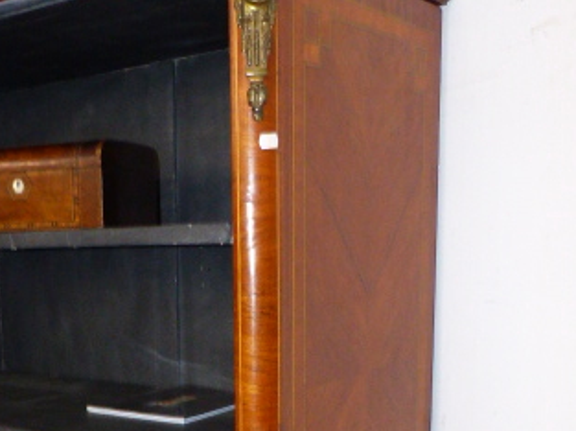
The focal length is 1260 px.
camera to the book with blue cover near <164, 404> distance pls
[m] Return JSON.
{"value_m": 2.42}

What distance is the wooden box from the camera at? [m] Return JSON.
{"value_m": 2.26}

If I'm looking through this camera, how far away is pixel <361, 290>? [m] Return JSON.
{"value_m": 2.03}

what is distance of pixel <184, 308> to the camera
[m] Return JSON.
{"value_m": 2.60}

